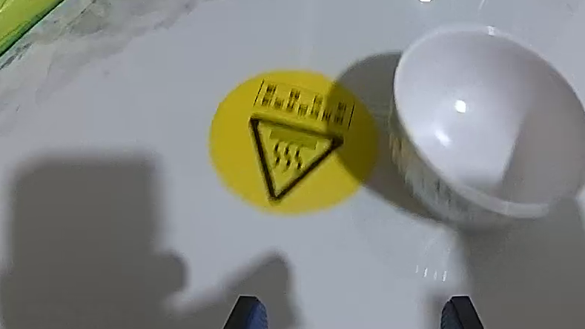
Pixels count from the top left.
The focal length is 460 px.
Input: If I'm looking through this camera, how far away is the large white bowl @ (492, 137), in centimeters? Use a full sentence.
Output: Along the camera's viewing axis, the large white bowl @ (492, 137) is 28.8 cm out.
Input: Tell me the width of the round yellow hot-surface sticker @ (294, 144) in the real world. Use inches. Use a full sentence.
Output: The round yellow hot-surface sticker @ (294, 144) is approximately 3.9 in in width.
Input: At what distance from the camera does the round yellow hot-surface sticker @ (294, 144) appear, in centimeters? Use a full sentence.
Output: Measured from the camera, the round yellow hot-surface sticker @ (294, 144) is 26.0 cm away.
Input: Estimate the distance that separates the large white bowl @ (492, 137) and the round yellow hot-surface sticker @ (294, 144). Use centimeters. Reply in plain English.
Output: Straight-line distance, the large white bowl @ (492, 137) to the round yellow hot-surface sticker @ (294, 144): 12.8 cm.
